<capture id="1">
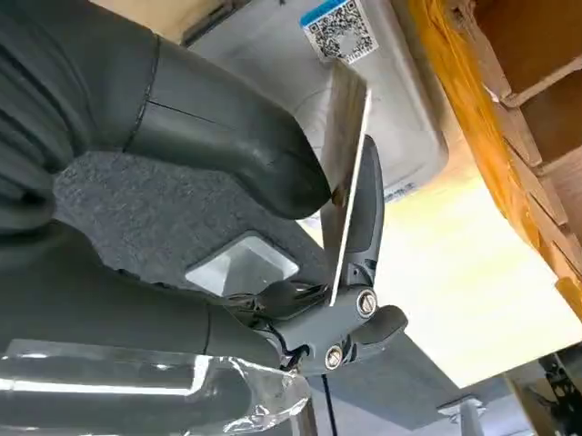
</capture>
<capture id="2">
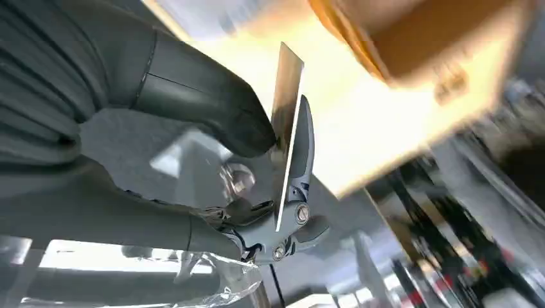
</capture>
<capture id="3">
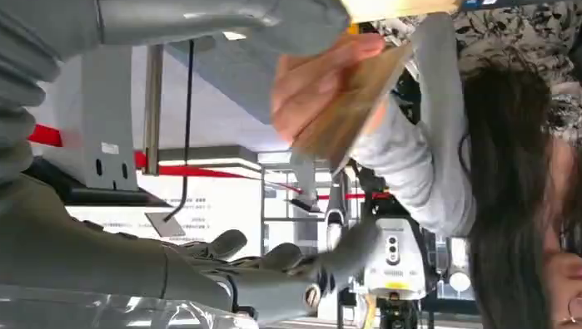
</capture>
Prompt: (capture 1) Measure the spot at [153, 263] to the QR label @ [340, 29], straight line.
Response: 1.4 m

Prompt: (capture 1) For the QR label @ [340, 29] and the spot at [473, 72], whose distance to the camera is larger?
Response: The QR label @ [340, 29]

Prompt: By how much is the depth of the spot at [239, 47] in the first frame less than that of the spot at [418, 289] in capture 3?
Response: 1.5 m

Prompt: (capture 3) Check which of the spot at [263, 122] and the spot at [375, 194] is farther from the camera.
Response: The spot at [263, 122]

